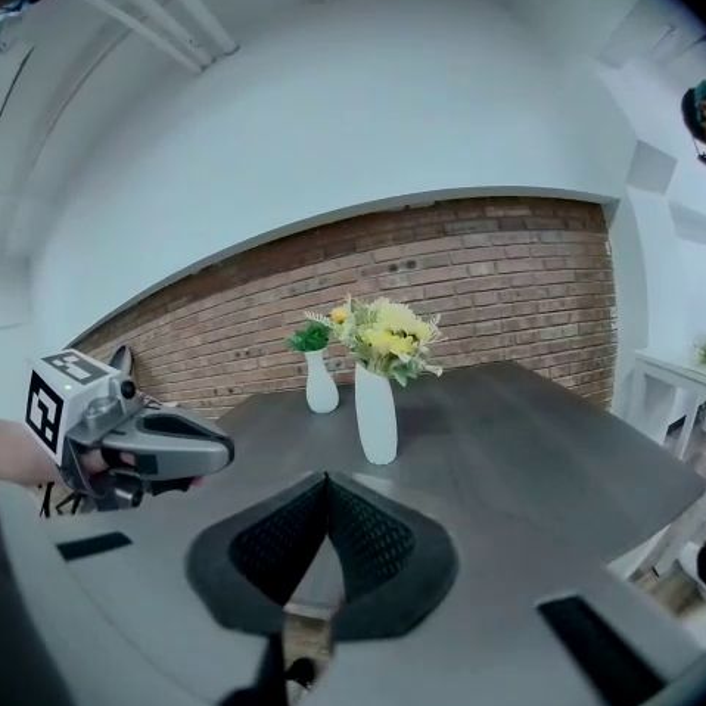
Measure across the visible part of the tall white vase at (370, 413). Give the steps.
True size: about 7.1 cm
Endpoints: (357, 415), (395, 411)
Apparent size = sqrt((395 - 357)^2 + (415 - 411)^2) = 38 px
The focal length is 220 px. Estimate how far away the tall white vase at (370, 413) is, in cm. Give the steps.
Depth = focal length * true size / apparent size = 220 * 7.1 / 38 = 41.1 cm
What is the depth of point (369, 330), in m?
0.363
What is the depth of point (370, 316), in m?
0.368
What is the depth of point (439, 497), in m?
0.299
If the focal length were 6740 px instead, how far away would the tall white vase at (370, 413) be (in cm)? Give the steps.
Depth = focal length * true size / apparent size = 6740 * 7.1 / 38 = 1259.3 cm
